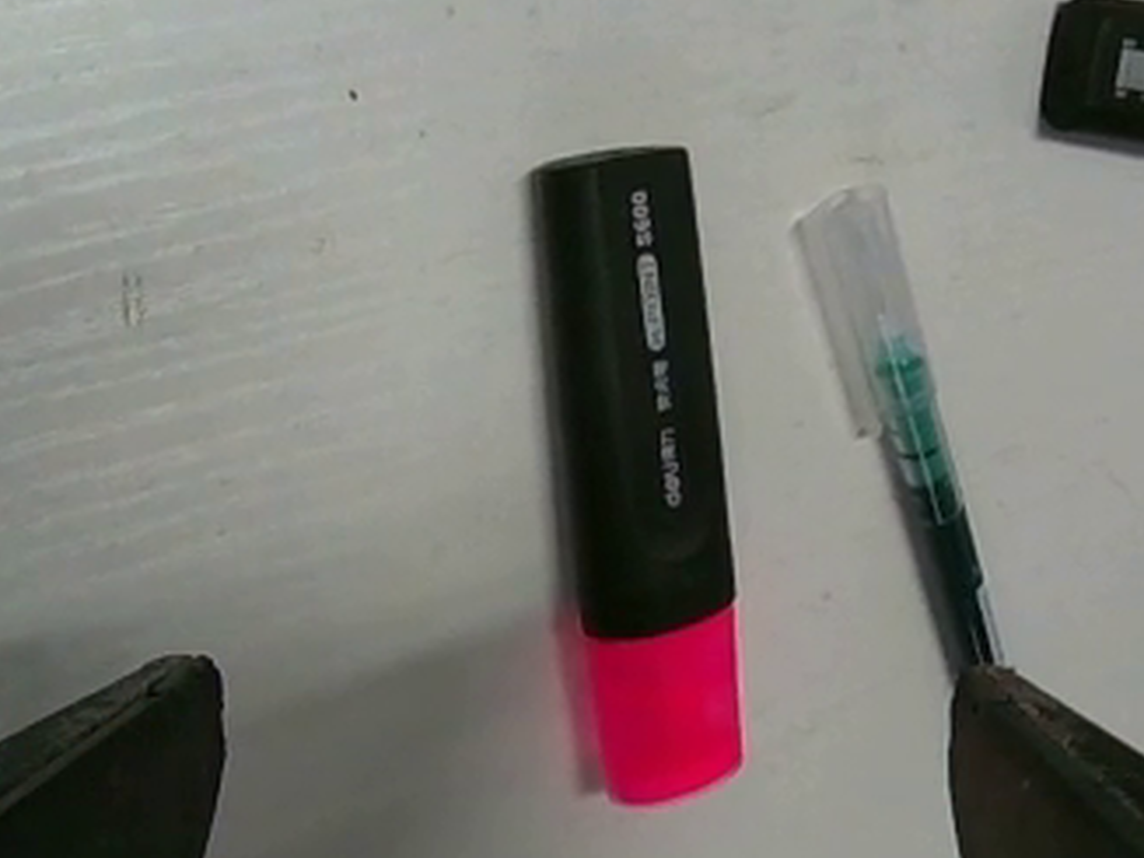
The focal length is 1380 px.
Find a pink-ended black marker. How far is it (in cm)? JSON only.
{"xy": [627, 299], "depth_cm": 20.0}
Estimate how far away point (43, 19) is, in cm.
15.9
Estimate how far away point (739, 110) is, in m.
0.216
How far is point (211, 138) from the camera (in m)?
0.173
